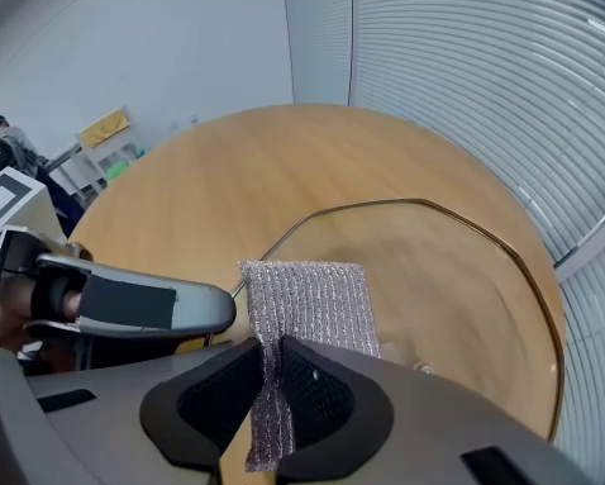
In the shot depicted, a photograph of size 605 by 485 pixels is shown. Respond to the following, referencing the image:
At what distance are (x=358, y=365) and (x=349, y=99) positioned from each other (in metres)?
1.12

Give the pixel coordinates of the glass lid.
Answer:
(466, 293)

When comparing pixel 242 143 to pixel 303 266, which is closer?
pixel 303 266

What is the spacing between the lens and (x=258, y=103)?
163.4 centimetres

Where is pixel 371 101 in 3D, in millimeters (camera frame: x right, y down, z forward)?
(320, -609, 730)

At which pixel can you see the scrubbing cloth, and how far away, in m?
[311,303], 0.119 m

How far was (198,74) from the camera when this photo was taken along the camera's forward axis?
1.26m

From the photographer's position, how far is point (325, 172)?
310 mm

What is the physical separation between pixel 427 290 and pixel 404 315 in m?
0.04

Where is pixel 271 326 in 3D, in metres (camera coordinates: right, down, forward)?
(-0.017, 0.050, 0.107)

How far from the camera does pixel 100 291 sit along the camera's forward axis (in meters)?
0.05

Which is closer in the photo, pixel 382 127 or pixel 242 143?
pixel 242 143

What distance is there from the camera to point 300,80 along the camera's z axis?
51.87 inches

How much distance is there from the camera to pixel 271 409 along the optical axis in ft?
0.32

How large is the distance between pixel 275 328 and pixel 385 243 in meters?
0.17

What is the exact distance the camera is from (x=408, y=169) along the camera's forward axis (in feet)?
1.09

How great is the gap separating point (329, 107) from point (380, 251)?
1.798 ft

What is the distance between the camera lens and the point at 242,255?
0.690ft

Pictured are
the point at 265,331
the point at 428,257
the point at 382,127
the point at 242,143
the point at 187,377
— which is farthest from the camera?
the point at 382,127
